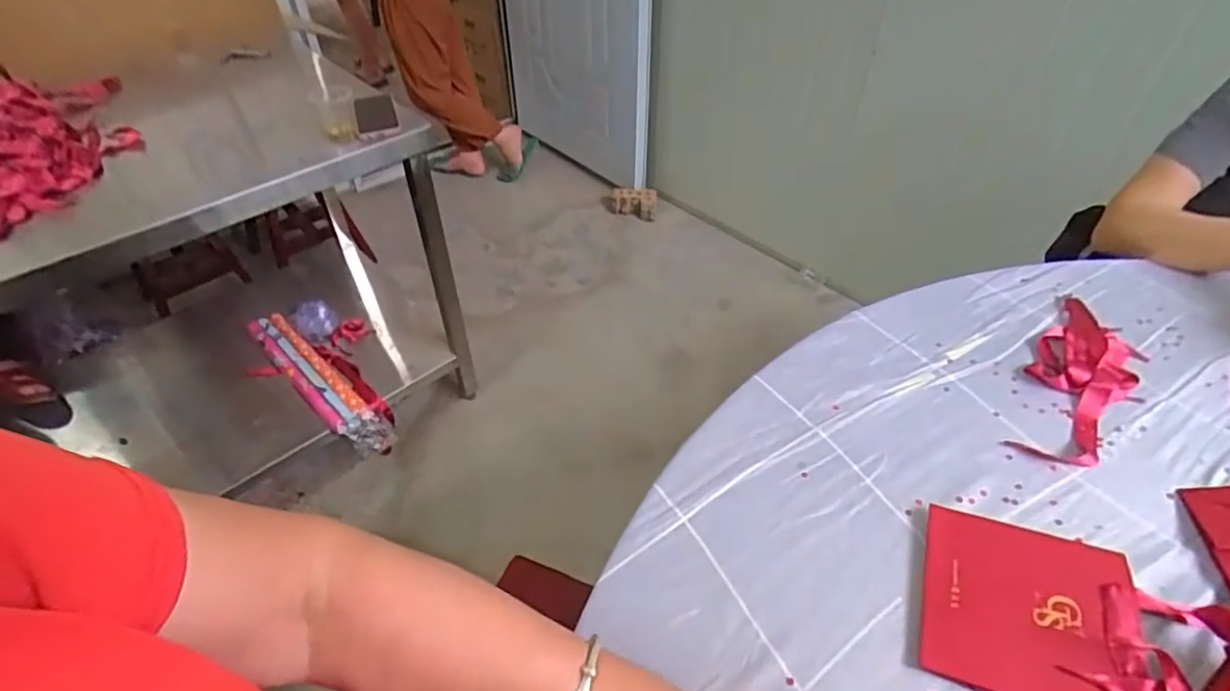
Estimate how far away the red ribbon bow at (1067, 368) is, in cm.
65.0
